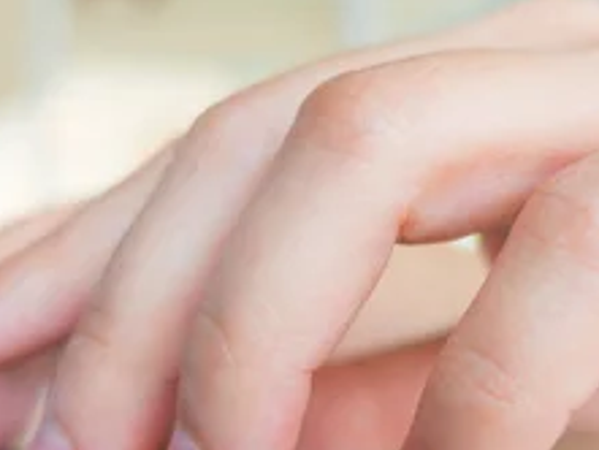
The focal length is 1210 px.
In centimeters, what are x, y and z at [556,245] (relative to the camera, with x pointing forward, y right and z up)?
(33, 7, -1)

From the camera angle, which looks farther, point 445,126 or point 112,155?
point 112,155

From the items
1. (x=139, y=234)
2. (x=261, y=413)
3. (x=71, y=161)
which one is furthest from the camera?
(x=71, y=161)

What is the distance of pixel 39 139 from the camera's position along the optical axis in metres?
4.66

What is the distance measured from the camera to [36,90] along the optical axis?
471cm

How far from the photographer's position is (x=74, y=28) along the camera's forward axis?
4.82 meters

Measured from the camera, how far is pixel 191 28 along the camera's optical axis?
5.39 meters

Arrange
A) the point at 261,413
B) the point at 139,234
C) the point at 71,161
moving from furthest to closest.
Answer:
the point at 71,161, the point at 139,234, the point at 261,413

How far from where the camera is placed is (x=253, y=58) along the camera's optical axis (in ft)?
17.8

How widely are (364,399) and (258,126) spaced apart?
0.42 ft

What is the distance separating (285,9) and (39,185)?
1.42 m

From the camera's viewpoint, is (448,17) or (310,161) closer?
(310,161)

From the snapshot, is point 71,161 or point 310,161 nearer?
point 310,161

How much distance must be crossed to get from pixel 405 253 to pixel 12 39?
15.9 ft

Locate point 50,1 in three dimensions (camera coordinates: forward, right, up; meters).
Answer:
(4.66, -0.92, 0.83)

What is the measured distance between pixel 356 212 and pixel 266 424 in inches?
2.7

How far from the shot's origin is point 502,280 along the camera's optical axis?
1.10ft

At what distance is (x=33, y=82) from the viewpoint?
15.4ft

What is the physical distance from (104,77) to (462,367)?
185 inches

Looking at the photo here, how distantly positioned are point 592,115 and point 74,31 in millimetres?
4578

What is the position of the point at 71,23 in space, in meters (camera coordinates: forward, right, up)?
(4.81, -0.87, 0.77)

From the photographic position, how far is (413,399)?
0.51 meters

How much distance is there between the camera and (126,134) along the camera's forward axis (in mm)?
4866
